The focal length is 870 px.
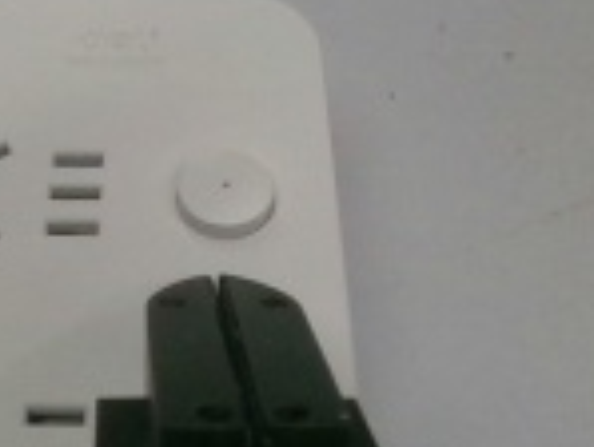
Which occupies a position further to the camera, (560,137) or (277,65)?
(560,137)

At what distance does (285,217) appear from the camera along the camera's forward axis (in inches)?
5.12

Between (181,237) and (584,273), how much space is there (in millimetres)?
80

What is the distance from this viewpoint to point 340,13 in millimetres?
202

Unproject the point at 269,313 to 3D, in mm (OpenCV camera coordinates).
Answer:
(-3, 10, 95)

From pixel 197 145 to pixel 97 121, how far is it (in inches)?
0.65

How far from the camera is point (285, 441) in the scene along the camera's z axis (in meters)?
0.077

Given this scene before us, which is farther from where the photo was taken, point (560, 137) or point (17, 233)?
point (560, 137)

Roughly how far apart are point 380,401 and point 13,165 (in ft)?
0.234

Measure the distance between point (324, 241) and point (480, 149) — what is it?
0.065m

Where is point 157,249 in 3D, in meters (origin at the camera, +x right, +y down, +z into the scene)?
(-0.020, 0.004, 0.124)

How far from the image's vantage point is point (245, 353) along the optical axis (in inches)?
3.46

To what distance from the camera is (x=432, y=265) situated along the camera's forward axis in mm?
165

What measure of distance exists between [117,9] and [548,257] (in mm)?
89

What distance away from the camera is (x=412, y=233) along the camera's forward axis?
0.553 feet

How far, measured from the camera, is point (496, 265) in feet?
0.547

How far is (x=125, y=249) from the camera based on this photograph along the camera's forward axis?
4.85 inches

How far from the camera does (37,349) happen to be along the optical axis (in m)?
0.112

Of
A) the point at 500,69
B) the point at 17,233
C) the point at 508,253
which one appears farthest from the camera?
the point at 500,69

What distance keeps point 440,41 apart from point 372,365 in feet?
0.266

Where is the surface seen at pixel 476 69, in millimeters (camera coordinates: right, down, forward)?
(36, -32, 196)

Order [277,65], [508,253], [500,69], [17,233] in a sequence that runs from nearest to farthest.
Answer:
[17,233] < [277,65] < [508,253] < [500,69]
